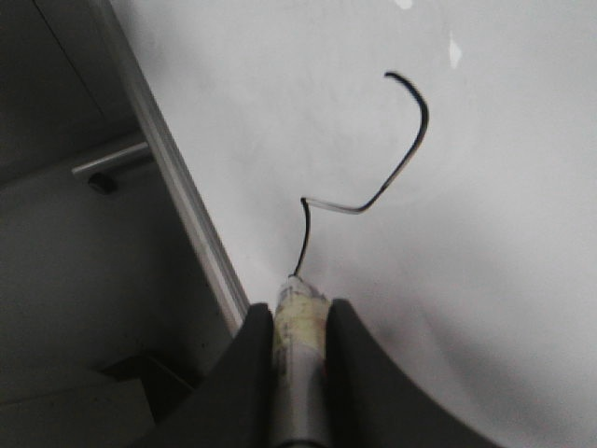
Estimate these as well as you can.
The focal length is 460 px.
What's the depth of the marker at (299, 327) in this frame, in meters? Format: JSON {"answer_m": 0.108}
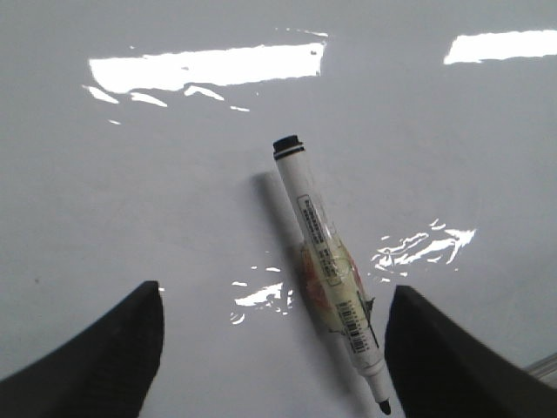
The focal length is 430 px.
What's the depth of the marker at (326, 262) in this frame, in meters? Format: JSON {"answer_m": 0.191}
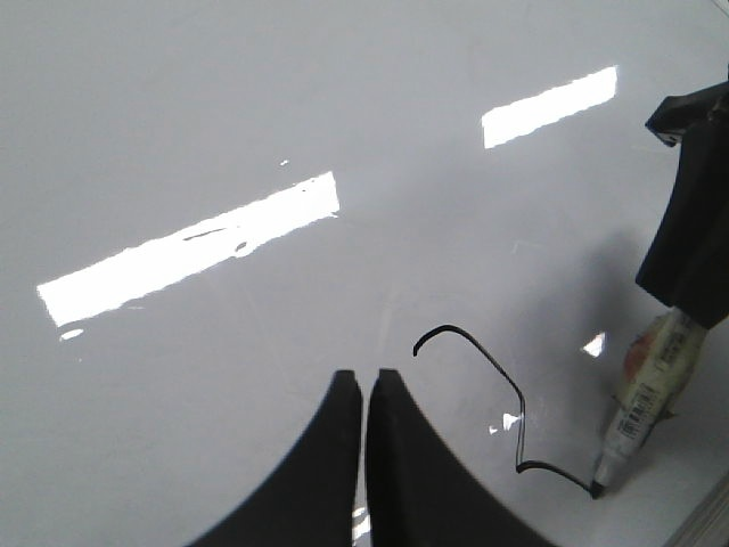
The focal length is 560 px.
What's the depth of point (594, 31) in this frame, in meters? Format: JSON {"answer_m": 0.445}
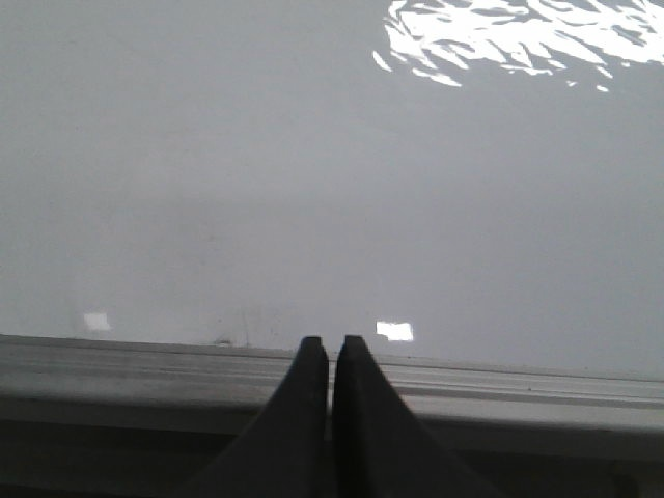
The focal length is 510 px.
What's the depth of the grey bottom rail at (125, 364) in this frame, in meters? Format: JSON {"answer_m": 0.165}
